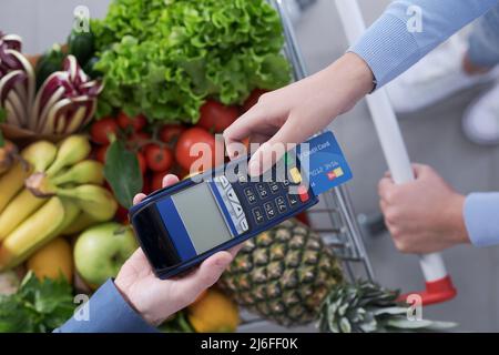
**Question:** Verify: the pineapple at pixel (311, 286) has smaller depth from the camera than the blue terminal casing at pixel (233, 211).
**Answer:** No.

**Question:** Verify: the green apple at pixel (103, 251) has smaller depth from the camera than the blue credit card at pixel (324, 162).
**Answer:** No.

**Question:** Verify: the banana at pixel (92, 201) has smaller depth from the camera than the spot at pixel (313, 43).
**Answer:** Yes.

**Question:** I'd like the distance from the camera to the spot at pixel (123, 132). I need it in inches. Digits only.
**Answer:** 45.8

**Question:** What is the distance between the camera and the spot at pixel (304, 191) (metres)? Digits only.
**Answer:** 0.891

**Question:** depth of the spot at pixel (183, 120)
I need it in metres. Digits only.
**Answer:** 1.158

